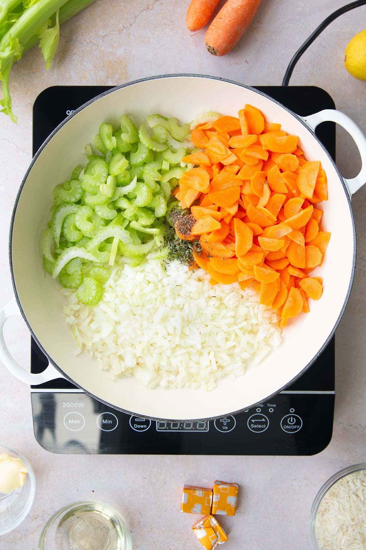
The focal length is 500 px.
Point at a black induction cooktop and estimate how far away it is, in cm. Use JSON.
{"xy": [203, 438], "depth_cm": 49.9}
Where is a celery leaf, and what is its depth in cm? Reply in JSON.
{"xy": [50, 42], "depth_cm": 47.5}
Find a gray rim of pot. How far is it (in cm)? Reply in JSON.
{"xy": [25, 180], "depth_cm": 43.5}
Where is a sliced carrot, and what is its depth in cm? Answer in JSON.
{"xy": [242, 237], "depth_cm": 45.7}
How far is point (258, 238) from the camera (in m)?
0.462
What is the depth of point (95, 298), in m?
0.464
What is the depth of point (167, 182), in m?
0.481
